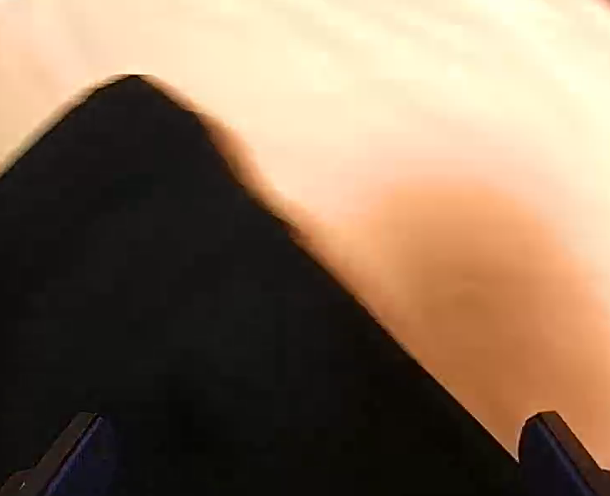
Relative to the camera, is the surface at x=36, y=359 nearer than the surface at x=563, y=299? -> yep
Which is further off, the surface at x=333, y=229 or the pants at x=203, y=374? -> the surface at x=333, y=229
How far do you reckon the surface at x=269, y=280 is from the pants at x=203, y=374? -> 36 mm
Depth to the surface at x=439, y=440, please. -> 140 mm
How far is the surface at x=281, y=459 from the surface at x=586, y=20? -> 316 mm
